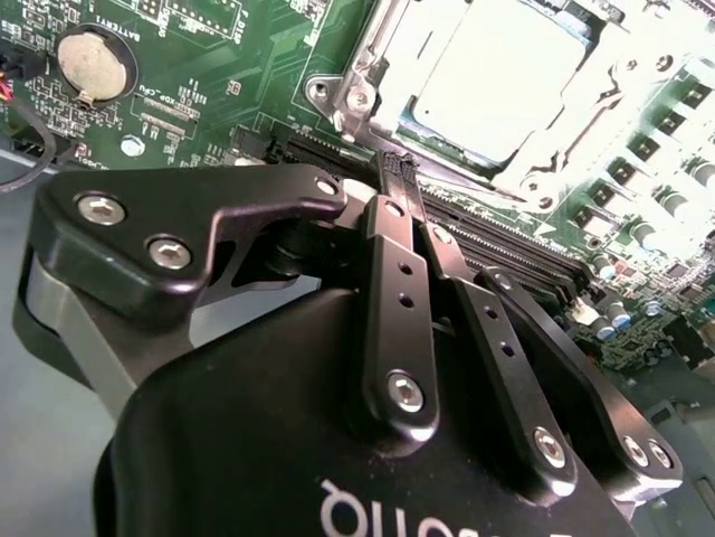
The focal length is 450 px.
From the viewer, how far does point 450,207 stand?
16.8 centimetres

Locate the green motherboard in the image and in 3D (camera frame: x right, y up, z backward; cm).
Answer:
(191, 112), at (-5.5, 5.2, -14.9)

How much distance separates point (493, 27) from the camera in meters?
0.13

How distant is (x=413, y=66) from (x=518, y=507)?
11.7 centimetres

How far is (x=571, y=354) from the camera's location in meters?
0.11

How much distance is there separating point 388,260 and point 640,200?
12.4 cm

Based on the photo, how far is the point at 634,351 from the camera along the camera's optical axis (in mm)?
223

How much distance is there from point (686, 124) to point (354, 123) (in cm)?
11.0

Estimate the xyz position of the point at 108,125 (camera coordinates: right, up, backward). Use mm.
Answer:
(-85, 49, -152)

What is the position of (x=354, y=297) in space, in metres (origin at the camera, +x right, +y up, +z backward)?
(0.000, -0.007, -0.096)

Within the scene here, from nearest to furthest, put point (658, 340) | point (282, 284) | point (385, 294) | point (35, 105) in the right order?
point (385, 294), point (282, 284), point (35, 105), point (658, 340)

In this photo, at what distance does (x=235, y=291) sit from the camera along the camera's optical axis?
109 millimetres

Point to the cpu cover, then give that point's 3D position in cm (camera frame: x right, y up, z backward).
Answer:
(609, 84), at (8.1, 5.8, -14.0)

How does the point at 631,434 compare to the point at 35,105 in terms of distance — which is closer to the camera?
the point at 631,434

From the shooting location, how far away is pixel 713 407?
0.18 m

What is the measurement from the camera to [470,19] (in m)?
0.12

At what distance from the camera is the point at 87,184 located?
0.254 ft

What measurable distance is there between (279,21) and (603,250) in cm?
15.2

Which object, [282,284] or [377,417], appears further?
[282,284]
